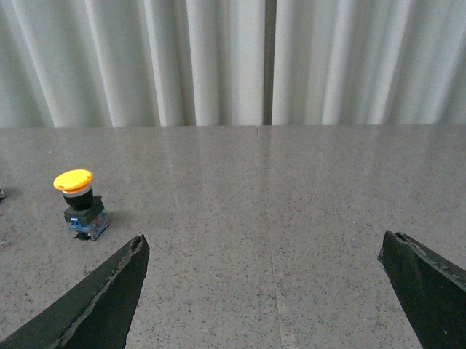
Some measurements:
How far is the yellow cap from my fingertips? 27.6 cm
